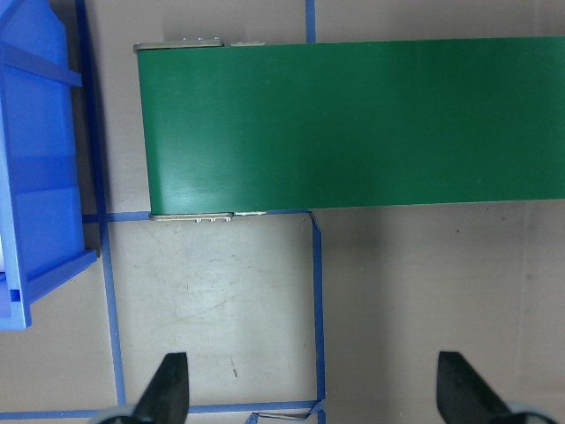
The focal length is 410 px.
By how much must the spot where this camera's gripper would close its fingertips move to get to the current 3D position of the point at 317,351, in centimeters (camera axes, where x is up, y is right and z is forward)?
(-10.6, 2.6, 32.5)

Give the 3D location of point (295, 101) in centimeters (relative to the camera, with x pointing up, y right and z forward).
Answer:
(10.4, 1.0, 37.7)

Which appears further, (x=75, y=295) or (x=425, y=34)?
(x=75, y=295)

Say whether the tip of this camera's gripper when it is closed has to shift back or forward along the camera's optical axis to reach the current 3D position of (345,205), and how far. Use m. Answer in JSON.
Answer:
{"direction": "forward", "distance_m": 0.229}

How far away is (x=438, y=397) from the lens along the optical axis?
14.6cm

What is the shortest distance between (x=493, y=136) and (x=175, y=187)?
303 millimetres

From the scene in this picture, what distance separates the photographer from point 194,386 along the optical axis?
490 millimetres

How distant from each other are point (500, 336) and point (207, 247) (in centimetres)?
36.2

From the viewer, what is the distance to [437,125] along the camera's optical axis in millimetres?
382

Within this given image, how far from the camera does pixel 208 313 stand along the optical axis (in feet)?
1.565

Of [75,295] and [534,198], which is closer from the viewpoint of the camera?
[534,198]

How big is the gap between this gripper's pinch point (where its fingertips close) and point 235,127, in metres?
0.266

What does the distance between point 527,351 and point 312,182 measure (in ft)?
1.132

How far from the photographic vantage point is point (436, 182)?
388 mm

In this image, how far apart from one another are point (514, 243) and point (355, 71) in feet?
0.905

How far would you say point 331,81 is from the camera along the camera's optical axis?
375 millimetres

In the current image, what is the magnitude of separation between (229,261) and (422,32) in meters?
0.325

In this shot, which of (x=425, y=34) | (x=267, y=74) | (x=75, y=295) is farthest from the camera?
(x=75, y=295)

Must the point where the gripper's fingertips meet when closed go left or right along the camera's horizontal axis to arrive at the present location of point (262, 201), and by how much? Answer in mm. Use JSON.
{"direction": "left", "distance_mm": 34}

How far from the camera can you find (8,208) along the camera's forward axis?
31.8cm

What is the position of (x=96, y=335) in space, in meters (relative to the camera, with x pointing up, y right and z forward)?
(-0.142, -0.220, 0.479)

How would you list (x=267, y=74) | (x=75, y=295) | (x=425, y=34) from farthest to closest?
(x=75, y=295), (x=425, y=34), (x=267, y=74)

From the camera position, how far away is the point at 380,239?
468mm

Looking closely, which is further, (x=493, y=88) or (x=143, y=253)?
(x=143, y=253)

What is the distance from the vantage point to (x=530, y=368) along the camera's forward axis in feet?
1.619

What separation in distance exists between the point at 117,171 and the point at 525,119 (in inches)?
16.42

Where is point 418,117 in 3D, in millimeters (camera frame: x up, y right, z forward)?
(89, 125, 381)
